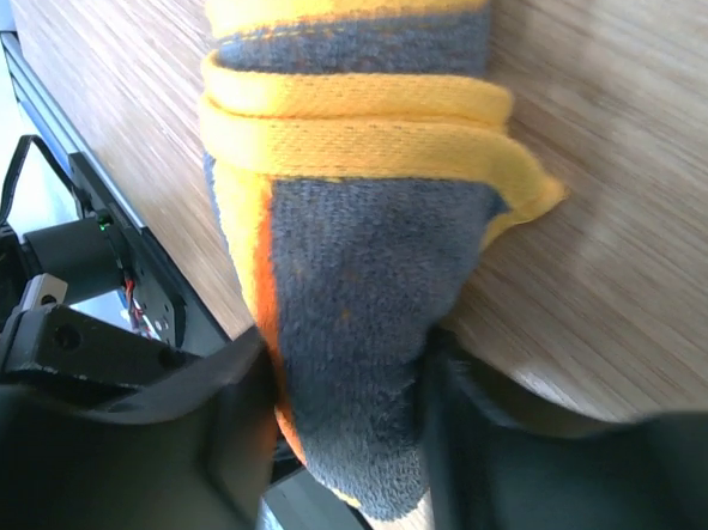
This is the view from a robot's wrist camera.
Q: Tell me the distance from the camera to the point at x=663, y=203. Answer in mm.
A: The camera is 91 mm from the point at x=663, y=203.
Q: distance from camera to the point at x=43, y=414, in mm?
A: Depth: 40 mm.
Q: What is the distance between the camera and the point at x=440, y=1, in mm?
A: The point at x=440, y=1 sits about 92 mm away.
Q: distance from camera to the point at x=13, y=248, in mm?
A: The camera is 312 mm from the point at x=13, y=248.
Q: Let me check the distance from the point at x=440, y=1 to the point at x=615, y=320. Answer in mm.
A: 78 mm
